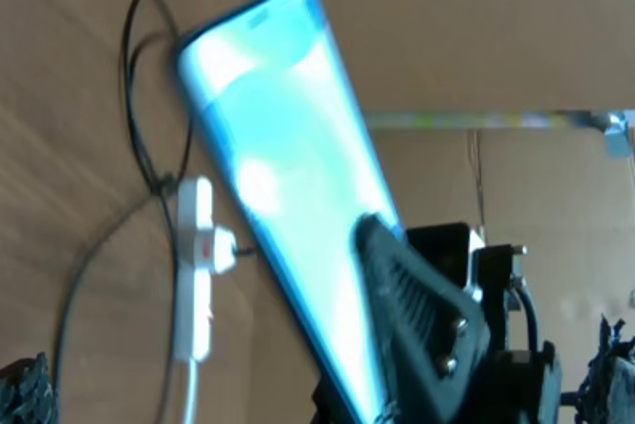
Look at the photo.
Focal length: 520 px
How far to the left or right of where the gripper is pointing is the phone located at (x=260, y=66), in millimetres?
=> Left 12 mm
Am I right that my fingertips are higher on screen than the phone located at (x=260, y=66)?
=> No
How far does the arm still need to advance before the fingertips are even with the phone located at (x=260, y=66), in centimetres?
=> Roughly 8.1 cm
